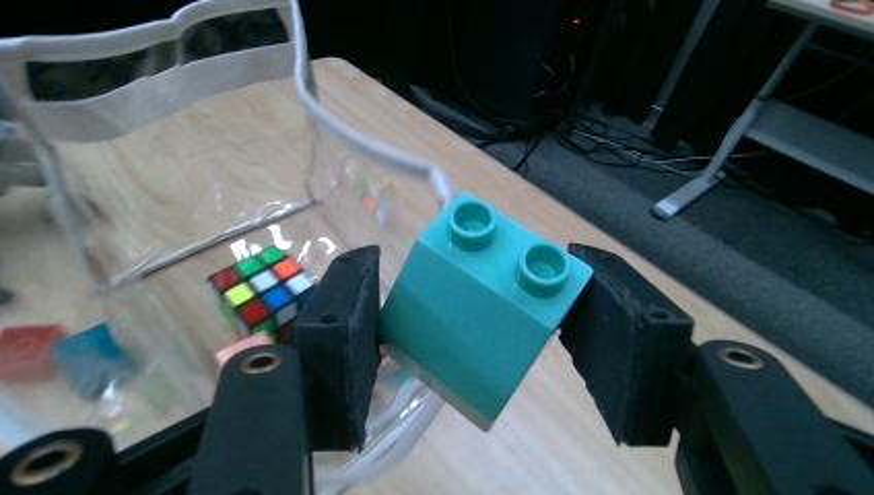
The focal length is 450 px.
Suppose both were swapped for identical balls at the same spots. Which ball would appear tinier, the teal two-stud brick @ (489,283) or the cube @ (264,285)?
the cube
If the robot exchanged the positions of the cube @ (264,285) and the teal two-stud brick @ (489,283), would the teal two-stud brick @ (489,283) appear on the left or right of the cube @ (264,285)?
left
To slide the teal two-stud brick @ (489,283) horizontally in the image until it touches the cube @ (264,285), which way does the teal two-stud brick @ (489,283) move, left or right?
left
